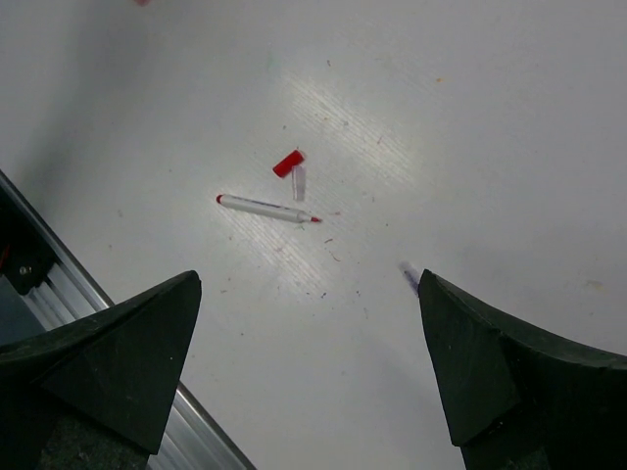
The distance from the camera to the red cap at <288, 164> exceeds that to the point at <123, 359> by 28.5 centimeters.
The thin white pen at <266, 208> has a depth from the camera of 38.2 centimeters.
Of the point at <141, 345> and the point at <287, 250>, the camera is farther from the point at <287, 250>.
The actual distance between the thin white pen at <266, 208> and the red cap at <288, 164> is close to 4.8 centimeters.
